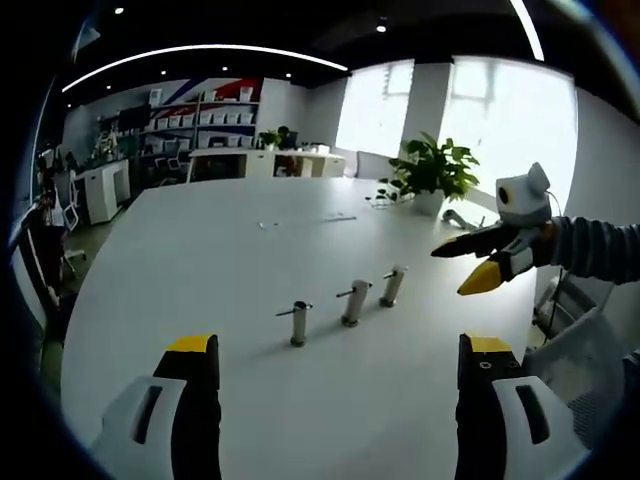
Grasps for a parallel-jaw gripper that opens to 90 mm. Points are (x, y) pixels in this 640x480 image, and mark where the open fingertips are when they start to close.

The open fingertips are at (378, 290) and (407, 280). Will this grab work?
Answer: Yes

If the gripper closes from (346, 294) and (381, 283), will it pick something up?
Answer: No

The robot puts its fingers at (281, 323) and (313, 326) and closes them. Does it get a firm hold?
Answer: Yes

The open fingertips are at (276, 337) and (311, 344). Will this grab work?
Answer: No

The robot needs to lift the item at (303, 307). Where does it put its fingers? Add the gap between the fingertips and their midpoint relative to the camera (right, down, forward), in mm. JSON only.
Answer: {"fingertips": [[268, 321], [326, 326]], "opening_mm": 65, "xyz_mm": [-39, 88, 220]}

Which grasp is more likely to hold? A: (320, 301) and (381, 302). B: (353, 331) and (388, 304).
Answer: A

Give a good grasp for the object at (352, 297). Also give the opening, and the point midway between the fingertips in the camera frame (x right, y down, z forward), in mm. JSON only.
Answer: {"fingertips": [[339, 292], [371, 313]], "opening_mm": 52, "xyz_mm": [28, 75, 262]}

